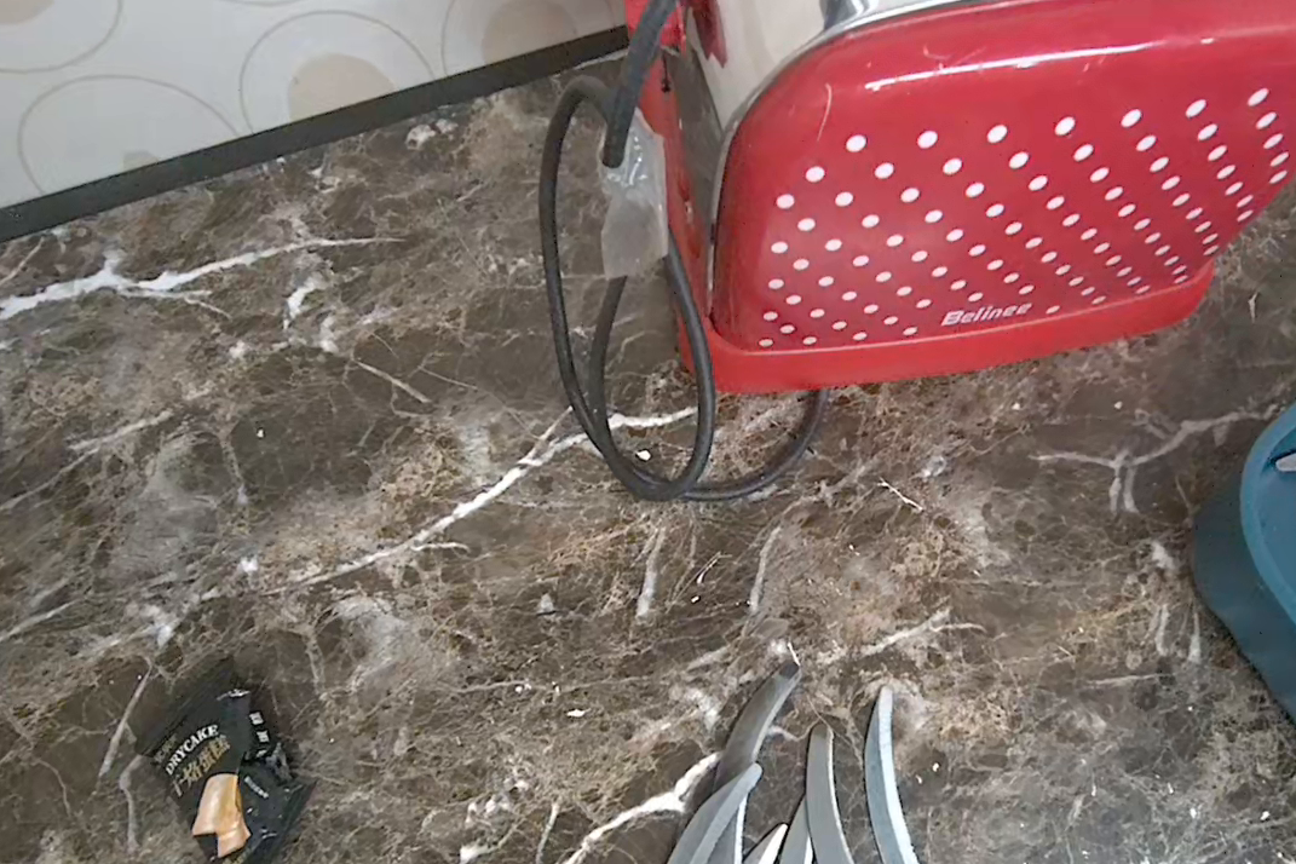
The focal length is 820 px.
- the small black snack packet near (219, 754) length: 7.7 cm
